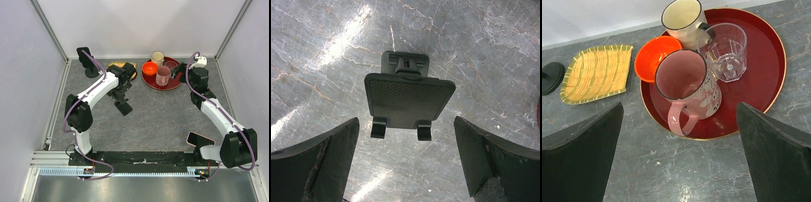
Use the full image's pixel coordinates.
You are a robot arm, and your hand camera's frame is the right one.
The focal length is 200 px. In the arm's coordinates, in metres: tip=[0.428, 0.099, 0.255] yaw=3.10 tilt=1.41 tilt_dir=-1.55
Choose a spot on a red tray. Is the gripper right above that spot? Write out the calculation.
Red tray: pixel (770, 73)
Spot straight below the gripper: (731, 157)
Gap right in the picture ≈ 0.092 m
Gap up in the picture ≈ 0.141 m
Picture right, in the arm's axes = (cos(yaw), sin(yaw)) = (cos(3.10), sin(3.10)) = (-0.999, 0.042)
Picture up, in the arm's axes = (-sin(yaw), cos(yaw)) = (-0.042, -0.999)
Move = gap right · picture right + gap up · picture up = 0.092 · (-0.999, 0.042) + 0.141 · (-0.042, -0.999) = (-0.098, -0.137) m
Target = tip + move = (0.428, 0.099) + (-0.098, -0.137) = (0.330, -0.038) m
Length of the move = √((-0.098)² + (-0.137)²) = 0.168 m
Lined up (within 0.02 m)? 0.168 ≥ 0.02, so no
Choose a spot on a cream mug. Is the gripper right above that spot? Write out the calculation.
Cream mug: pixel (682, 19)
Spot straight below the gripper: (731, 157)
Gap right in the picture ≈ -0.059 m
Gap up in the picture ≈ 0.279 m
Picture right, in the arm's axes = (cos(yaw), sin(yaw)) = (cos(3.10), sin(3.10)) = (-0.999, 0.042)
Picture up, in the arm's axes = (-sin(yaw), cos(yaw)) = (-0.042, -0.999)
Move = gap right · picture right + gap up · picture up = -0.059 · (-0.999, 0.042) + 0.279 · (-0.042, -0.999) = (0.047, -0.281) m
Target = tip + move = (0.428, 0.099) + (0.047, -0.281) = (0.475, -0.182) m
Length of the move = √(0.047² + (-0.281)²) = 0.285 m
Lined up (within 0.02 m)? 0.285 ≥ 0.02, so no
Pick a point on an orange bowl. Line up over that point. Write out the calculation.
Orange bowl: pixel (649, 60)
Spot straight below the gripper: (731, 157)
Gap right in the picture ≈ -0.146 m
Gap up in the picture ≈ 0.206 m
Picture right, in the arm's axes = (cos(yaw), sin(yaw)) = (cos(3.10), sin(3.10)) = (-0.999, 0.042)
Picture up, in the arm's axes = (-sin(yaw), cos(yaw)) = (-0.042, -0.999)
Move = gap right · picture right + gap up · picture up = -0.146 · (-0.999, 0.042) + 0.206 · (-0.042, -0.999) = (0.137, -0.212) m
Target = tip + move = (0.428, 0.099) + (0.137, -0.212) = (0.565, -0.113) m
Length of the move = √(0.137² + (-0.212)²) = 0.252 m
Lined up before the move (within 0.02 m)? 0.252 ≥ 0.02, so no
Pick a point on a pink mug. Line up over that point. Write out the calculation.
Pink mug: pixel (688, 86)
Spot straight below the gripper: (731, 157)
Gap right in the picture ≈ -0.061 m
Gap up in the picture ≈ 0.131 m
Picture right, in the arm's axes = (cos(yaw), sin(yaw)) = (cos(3.10), sin(3.10)) = (-0.999, 0.042)
Picture up, in the arm's axes = (-sin(yaw), cos(yaw)) = (-0.042, -0.999)
Move = gap right · picture right + gap up · picture up = -0.061 · (-0.999, 0.042) + 0.131 · (-0.042, -0.999) = (0.055, -0.133) m
Target = tip + move = (0.428, 0.099) + (0.055, -0.133) = (0.483, -0.034) m
Length of the move = √(0.055² + (-0.133)²) = 0.144 m
Lined up before the move (within 0.02 m)? 0.144 ≥ 0.02, so no
